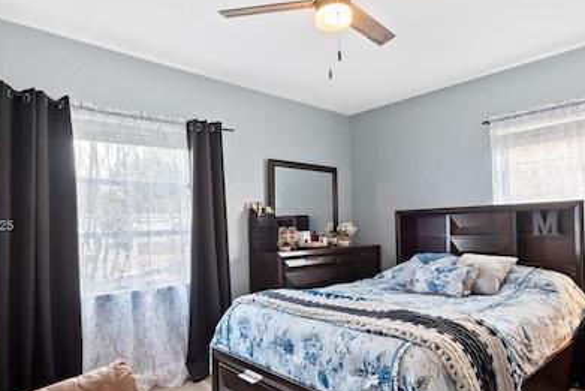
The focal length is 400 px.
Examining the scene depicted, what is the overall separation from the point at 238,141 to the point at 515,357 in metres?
2.92

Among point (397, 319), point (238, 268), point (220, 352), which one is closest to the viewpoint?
point (397, 319)

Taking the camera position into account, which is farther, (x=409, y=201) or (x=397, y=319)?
(x=409, y=201)

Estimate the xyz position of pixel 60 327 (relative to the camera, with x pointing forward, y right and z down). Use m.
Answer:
(2.77, -1.63, 0.93)

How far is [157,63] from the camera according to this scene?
3.47 metres

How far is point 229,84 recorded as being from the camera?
12.9 feet

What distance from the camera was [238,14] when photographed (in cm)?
210

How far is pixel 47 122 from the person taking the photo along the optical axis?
2.83 metres

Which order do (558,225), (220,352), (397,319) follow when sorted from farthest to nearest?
1. (558,225)
2. (220,352)
3. (397,319)

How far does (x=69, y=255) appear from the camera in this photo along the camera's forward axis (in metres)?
2.83

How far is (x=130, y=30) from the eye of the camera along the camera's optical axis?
294 cm

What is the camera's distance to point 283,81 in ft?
12.8

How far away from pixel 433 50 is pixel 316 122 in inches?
66.0

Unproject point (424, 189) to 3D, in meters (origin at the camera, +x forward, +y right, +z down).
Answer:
(4.17, 1.39, -0.05)

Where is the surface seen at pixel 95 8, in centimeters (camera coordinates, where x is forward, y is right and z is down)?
(265, -125, -117)

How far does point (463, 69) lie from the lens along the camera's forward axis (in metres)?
3.64

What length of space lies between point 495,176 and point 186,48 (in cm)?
285

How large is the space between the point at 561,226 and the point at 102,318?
12.3 feet

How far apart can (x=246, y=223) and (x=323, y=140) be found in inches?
58.2

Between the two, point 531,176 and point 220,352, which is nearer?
point 220,352

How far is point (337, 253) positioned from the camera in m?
4.03

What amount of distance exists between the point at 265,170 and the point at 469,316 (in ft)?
8.43
